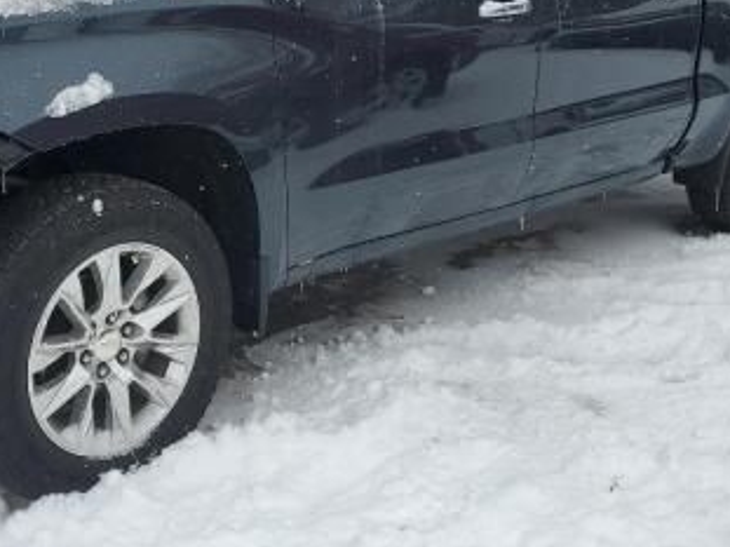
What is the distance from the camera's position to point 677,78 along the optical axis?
4.74m

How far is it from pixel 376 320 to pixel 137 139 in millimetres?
1518

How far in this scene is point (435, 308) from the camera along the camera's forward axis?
14.9 feet

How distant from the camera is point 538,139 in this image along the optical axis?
4.17 meters

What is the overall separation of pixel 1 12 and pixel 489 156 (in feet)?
5.99

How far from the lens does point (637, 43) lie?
4.46 m

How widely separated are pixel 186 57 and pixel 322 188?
2.12ft

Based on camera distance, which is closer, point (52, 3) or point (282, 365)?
point (52, 3)

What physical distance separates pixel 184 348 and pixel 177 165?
508mm

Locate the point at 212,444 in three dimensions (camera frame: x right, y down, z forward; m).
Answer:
(-0.42, 0.47, 3.30)

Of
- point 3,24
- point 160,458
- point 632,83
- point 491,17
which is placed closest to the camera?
point 3,24

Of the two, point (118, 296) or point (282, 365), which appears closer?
point (118, 296)

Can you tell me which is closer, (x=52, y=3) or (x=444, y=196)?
(x=52, y=3)

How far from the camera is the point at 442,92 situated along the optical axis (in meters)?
3.73

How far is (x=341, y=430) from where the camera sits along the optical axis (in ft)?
11.3

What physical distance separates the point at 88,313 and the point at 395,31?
125 centimetres

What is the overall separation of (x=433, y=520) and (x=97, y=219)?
43.6 inches

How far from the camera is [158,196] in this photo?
3.09 meters

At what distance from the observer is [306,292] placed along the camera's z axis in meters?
4.71

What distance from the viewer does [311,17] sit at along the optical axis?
3.31 meters

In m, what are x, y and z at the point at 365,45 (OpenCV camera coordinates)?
(0.00, -0.66, 3.46)

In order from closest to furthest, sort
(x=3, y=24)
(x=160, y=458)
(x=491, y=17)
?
1. (x=3, y=24)
2. (x=160, y=458)
3. (x=491, y=17)

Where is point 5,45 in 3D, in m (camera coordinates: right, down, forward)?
(-0.84, -0.53, 2.69)
